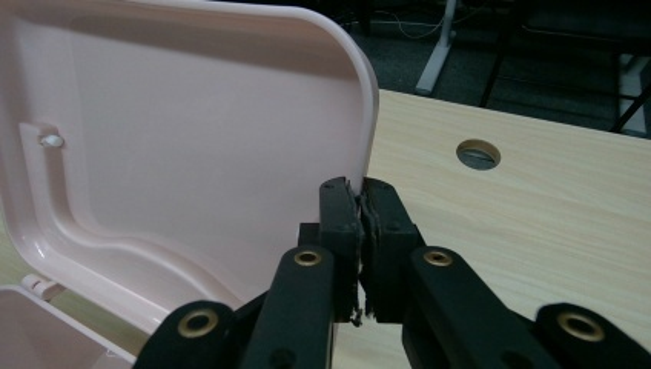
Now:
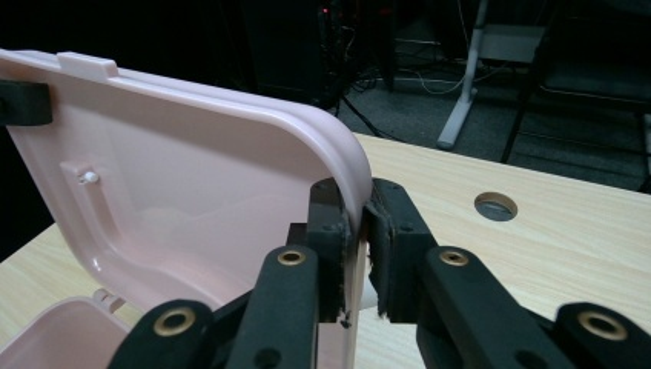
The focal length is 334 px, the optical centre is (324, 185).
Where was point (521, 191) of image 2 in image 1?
[503, 137]
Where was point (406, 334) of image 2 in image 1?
hidden
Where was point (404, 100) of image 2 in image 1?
[381, 45]
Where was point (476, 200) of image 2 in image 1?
[458, 148]
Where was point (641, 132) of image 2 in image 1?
[615, 74]
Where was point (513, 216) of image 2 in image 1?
[496, 163]
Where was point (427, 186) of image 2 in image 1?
[407, 136]
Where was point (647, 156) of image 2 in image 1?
[619, 97]
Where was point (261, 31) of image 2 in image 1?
out of view
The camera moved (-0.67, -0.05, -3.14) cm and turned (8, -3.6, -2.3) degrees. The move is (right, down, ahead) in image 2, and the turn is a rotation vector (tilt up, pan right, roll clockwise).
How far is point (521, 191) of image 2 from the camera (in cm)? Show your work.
Same point in image 1: (503, 137)
Lens distortion: small
Without the rotation = (503, 137) rotated by (-8, 3.6, 2.3) degrees = (530, 191)
Disparity in x = 530 - 521 = 9 px, too small to triangulate
Estimated depth ≈ 42.6 cm
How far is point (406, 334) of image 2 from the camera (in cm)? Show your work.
Same point in image 1: hidden, so can't triangulate
Estimated depth ≈ 31.5 cm
